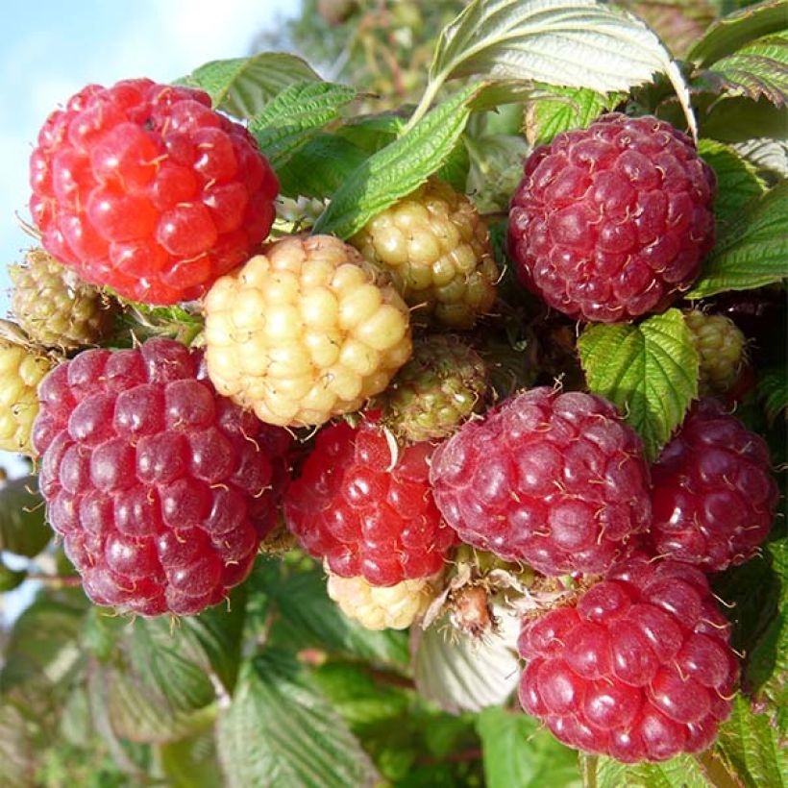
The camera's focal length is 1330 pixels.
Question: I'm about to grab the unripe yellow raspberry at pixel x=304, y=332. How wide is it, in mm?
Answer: Close to 16 mm.

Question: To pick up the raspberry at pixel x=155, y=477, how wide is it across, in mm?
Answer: It measures about 21 mm.

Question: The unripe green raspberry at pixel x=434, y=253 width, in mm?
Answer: 12 mm

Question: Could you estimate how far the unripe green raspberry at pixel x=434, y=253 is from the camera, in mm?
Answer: Its depth is about 116 mm.

